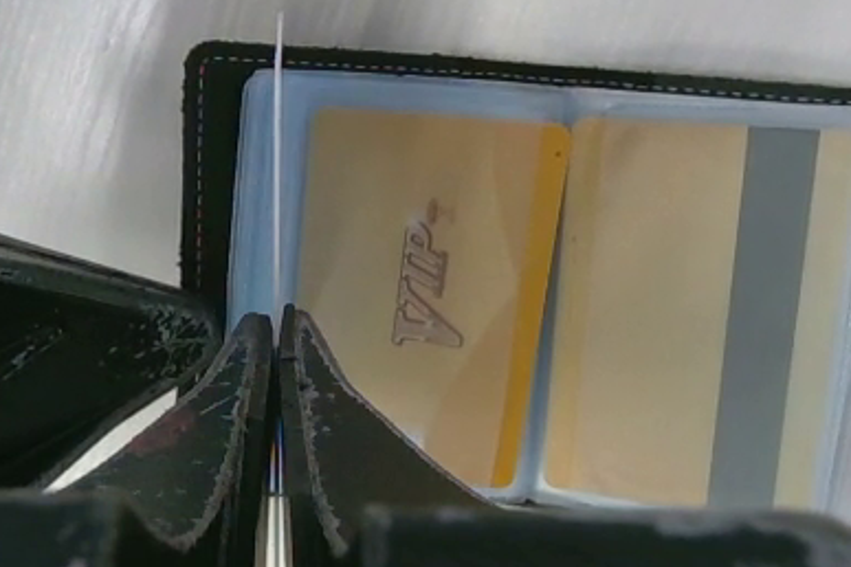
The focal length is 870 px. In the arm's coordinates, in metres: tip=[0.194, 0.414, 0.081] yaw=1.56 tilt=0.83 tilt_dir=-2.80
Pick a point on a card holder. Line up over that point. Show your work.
Card holder: pixel (845, 168)
Going straight down, the gripper lands at: (341, 292)
Gap right in the picture ≈ 0.098 m
Gap up in the picture ≈ 0.029 m
Picture right, in the arm's axes = (cos(yaw), sin(yaw)) = (cos(1.56), sin(1.56)) = (0.011, 1.000)
Picture up, in the arm's axes = (-sin(yaw), cos(yaw)) = (-1.000, 0.011)
Move = gap right × picture right + gap up × picture up = 0.098 × (0.011, 1.000) + 0.029 × (-1.000, 0.011) = (-0.028, 0.098) m
Goal = tip + move = (0.194, 0.414) + (-0.028, 0.098) = (0.166, 0.512) m
Distance to move = √((-0.028)² + 0.098²) = 0.102 m
Lined up before moving (within 0.02 m)? 0.102 ≥ 0.02, so no
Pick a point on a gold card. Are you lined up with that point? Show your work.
Gold card: pixel (429, 218)
Going straight down, the gripper lands at: (341, 292)
Gap right in the picture ≈ 0.017 m
Gap up in the picture ≈ 0.016 m
Picture right, in the arm's axes = (cos(yaw), sin(yaw)) = (cos(1.56), sin(1.56)) = (0.011, 1.000)
Picture up, in the arm's axes = (-sin(yaw), cos(yaw)) = (-1.000, 0.011)
Move = gap right × picture right + gap up × picture up = 0.017 × (0.011, 1.000) + 0.016 × (-1.000, 0.011) = (-0.016, 0.017) m
Goal = tip + move = (0.194, 0.414) + (-0.016, 0.017) = (0.178, 0.431) m
Distance to move = √((-0.016)² + 0.017²) = 0.023 m
Lined up (within 0.02 m)? 0.023 ≥ 0.02, so no
